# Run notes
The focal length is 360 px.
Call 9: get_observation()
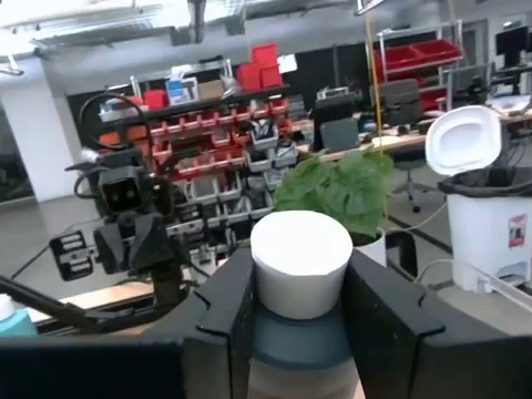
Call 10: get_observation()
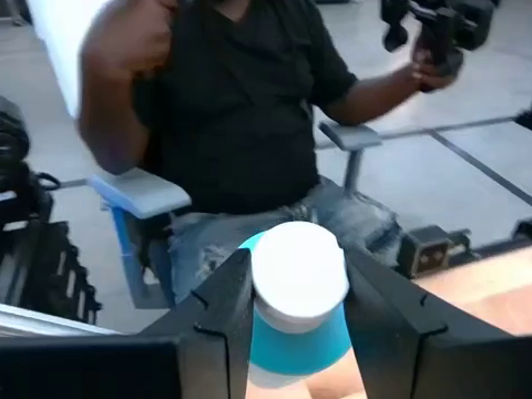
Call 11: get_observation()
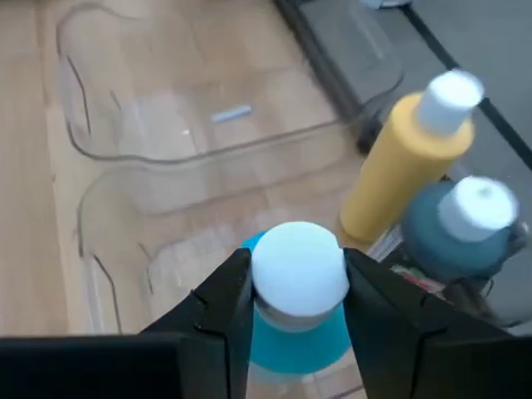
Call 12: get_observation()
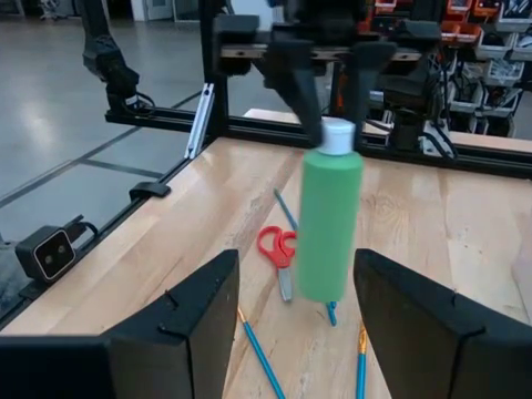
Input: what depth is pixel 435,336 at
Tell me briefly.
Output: Around 65 mm.
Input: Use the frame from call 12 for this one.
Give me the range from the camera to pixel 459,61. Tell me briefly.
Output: About 1956 mm from the camera.
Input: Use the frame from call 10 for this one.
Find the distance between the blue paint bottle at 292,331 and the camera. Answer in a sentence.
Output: The camera is 97 mm from the blue paint bottle at 292,331.
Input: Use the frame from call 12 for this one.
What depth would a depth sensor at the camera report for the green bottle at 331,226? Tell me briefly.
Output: 291 mm, roughly.
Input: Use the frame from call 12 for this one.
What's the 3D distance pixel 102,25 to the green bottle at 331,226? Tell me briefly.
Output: Roughly 652 mm.
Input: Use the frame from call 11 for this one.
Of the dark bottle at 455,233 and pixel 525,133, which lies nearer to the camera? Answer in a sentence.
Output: The dark bottle at 455,233 is closer to the camera.
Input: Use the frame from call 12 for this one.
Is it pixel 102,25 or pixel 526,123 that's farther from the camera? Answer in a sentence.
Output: That would be pixel 526,123.
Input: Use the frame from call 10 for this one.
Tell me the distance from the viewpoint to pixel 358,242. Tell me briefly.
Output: About 726 mm from the camera.
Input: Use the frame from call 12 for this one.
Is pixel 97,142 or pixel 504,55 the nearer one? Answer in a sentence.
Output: Pixel 504,55 is nearer.
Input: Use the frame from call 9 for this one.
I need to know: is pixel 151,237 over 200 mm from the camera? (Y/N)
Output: Y
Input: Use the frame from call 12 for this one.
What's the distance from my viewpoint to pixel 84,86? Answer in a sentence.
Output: Its depth is about 4060 mm.
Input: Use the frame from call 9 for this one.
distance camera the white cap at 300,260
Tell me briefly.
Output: Around 90 mm.
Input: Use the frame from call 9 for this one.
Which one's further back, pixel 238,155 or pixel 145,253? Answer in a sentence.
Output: It would be pixel 238,155.
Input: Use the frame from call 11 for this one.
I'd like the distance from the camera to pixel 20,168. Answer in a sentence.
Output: The depth is 341 mm.
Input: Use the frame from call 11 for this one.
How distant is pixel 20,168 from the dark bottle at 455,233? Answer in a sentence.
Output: The distance is about 374 mm.
